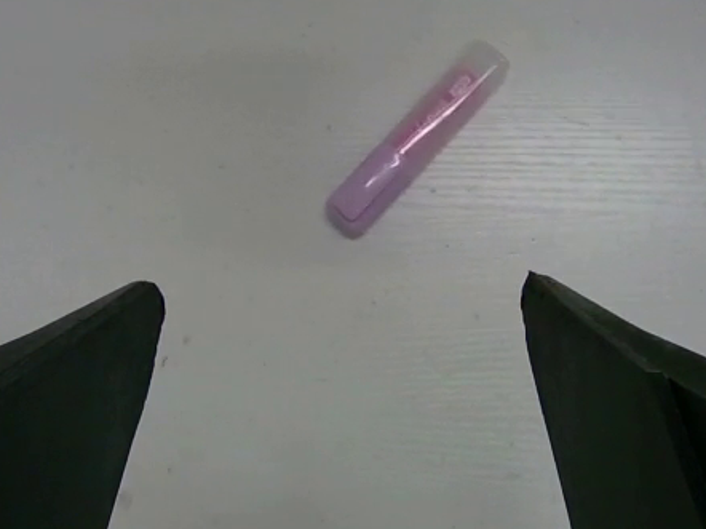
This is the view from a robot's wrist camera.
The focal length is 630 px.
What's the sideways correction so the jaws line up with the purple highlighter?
Just about 3.5 centimeters right.
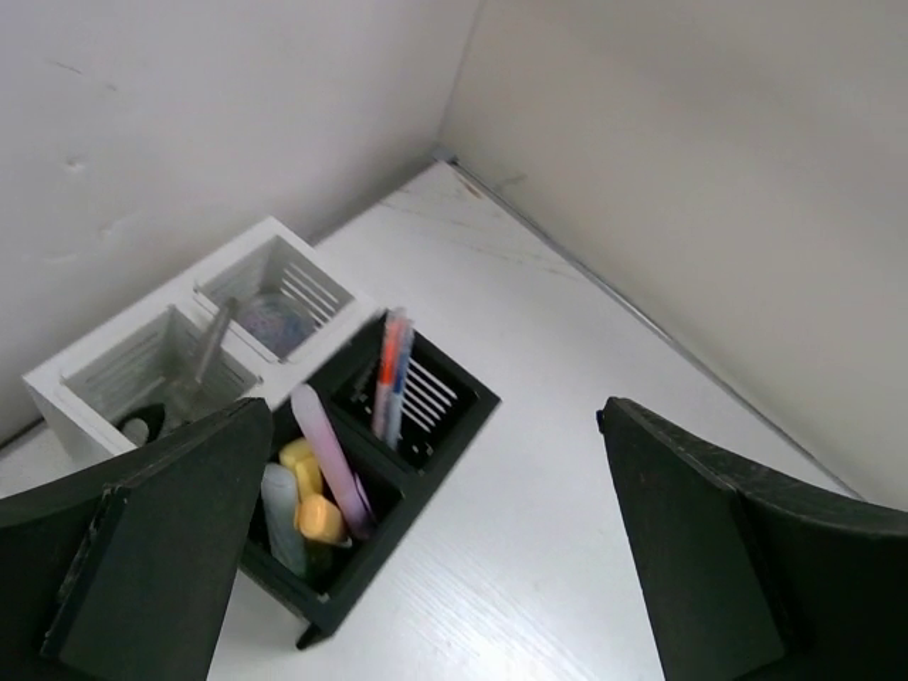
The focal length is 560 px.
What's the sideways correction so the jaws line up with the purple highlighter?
Just about 7.6 centimeters left.
